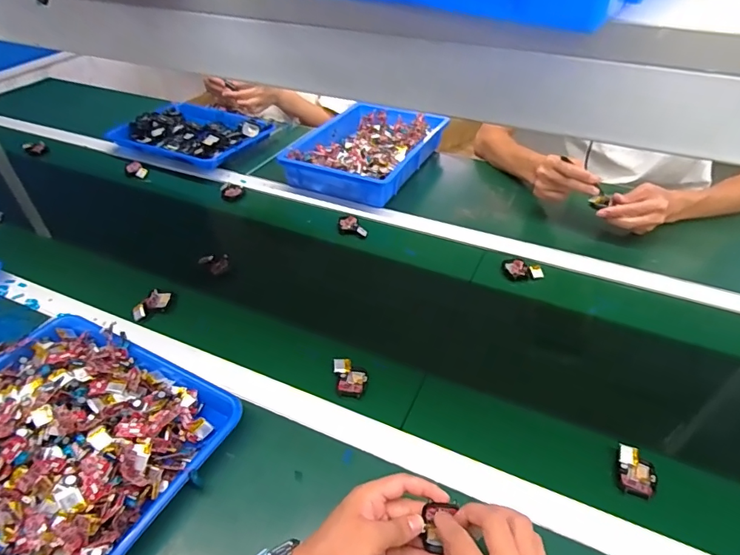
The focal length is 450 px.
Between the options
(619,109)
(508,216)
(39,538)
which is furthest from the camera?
(508,216)

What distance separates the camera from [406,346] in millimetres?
681

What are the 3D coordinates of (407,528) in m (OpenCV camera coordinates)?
(0.034, 0.222, 0.380)

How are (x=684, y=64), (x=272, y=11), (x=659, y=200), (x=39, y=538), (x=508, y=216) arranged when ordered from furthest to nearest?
(x=508, y=216) > (x=659, y=200) > (x=39, y=538) > (x=272, y=11) > (x=684, y=64)

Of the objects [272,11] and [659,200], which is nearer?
[272,11]

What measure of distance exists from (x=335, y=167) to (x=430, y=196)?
0.202 metres

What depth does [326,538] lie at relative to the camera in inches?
14.01

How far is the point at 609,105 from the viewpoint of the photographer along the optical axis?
250 millimetres

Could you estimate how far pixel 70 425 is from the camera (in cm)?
45.4

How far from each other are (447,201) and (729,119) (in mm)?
685

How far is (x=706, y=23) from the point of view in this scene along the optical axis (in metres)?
0.230

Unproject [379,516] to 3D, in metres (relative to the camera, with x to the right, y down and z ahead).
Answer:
(0.009, 0.216, 0.388)

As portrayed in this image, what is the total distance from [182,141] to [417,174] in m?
0.516

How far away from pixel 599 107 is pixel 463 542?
30.9cm

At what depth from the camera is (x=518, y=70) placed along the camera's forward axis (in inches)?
10.07

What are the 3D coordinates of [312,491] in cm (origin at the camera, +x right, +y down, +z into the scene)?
(-6.1, 23.0, 46.4)

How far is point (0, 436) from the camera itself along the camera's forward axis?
1.418 ft

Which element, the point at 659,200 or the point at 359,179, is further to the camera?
the point at 359,179

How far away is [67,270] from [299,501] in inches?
56.14

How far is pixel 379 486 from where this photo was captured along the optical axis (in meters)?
0.391

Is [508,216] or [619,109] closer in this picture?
[619,109]

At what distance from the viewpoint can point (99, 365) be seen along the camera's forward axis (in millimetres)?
521

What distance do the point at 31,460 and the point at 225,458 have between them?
180mm
